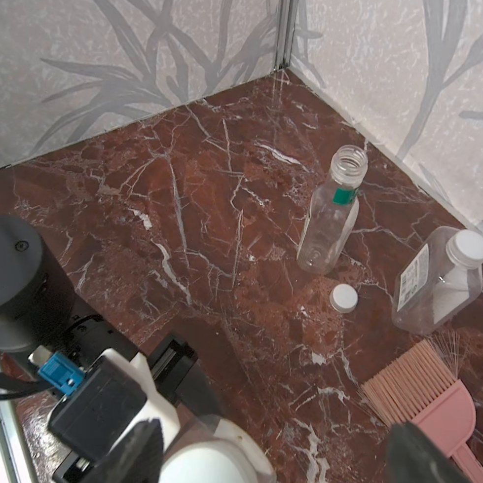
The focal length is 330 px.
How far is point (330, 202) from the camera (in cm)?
41.1
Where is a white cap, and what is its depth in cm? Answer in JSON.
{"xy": [466, 247], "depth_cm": 37.5}
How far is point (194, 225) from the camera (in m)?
0.55
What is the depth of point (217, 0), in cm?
66.8
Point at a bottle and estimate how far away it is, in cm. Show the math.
Location: (334, 204)
Edge pixels: (310, 203), (356, 215)
Apparent size = sqrt((356 - 310)^2 + (215 - 203)^2) = 48 px
Physical size ≈ 6.1 cm
Distance from the camera = focal length * physical size / apparent size = 330 * 6.1 / 48 = 41.9 cm
